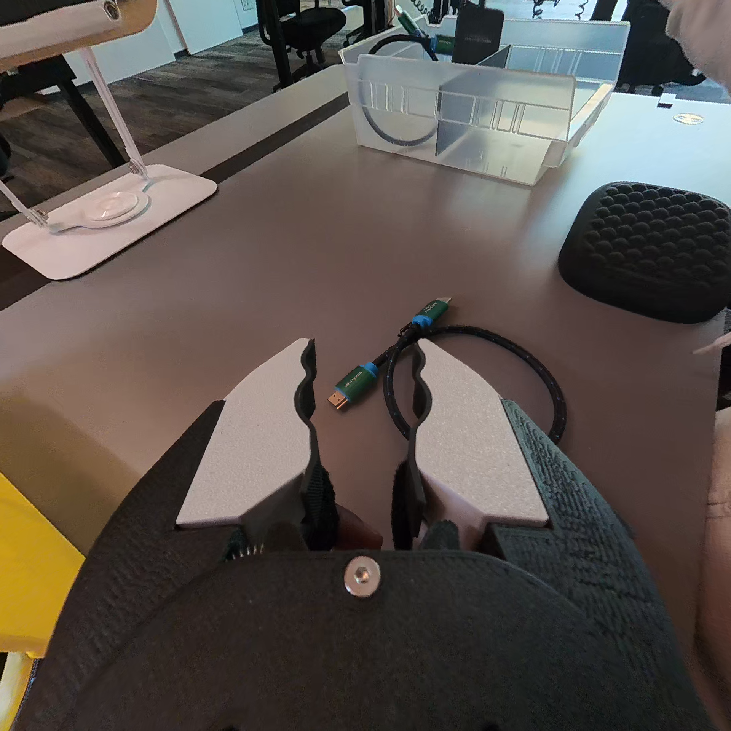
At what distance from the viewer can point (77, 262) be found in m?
0.338

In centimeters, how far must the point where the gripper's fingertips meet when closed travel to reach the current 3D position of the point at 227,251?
27.2

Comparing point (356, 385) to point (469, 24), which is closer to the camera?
point (356, 385)

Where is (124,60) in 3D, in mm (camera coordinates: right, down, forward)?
(-2573, -3251, 3272)

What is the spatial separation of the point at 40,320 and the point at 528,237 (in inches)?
19.25

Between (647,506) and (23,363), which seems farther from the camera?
(23,363)

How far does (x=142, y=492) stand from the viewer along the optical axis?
0.067 metres

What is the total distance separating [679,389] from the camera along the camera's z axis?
0.212 m

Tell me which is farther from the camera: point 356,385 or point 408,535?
point 356,385

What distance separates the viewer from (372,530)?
0.176 m

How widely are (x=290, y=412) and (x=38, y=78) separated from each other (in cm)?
179.3

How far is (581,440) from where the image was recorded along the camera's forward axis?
0.197 metres

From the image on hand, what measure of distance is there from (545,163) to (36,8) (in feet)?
1.623

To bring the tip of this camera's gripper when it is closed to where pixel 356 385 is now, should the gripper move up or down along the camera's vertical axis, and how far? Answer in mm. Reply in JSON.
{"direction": "down", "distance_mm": 24}

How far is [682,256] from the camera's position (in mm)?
253

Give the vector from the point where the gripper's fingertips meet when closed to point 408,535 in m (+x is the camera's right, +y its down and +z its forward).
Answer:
(0.025, 0.106, 0.030)

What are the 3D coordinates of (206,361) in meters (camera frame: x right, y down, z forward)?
(-0.132, -0.003, 0.254)

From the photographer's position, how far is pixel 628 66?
147.4cm

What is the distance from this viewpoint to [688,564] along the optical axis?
15.8 centimetres

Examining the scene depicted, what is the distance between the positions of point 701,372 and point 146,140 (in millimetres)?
3371

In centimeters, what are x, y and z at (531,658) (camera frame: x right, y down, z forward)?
(2.2, 3.9, 4.1)

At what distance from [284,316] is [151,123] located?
136.92 inches

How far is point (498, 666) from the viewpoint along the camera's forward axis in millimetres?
41

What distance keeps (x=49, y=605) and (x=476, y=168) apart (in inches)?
19.93

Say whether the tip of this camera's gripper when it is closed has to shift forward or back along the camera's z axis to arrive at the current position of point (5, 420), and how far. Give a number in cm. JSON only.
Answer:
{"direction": "forward", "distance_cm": 9.1}

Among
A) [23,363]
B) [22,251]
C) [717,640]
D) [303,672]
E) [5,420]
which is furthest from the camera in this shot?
[22,251]

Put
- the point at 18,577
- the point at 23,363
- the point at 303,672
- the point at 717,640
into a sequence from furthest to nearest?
the point at 23,363 → the point at 717,640 → the point at 18,577 → the point at 303,672
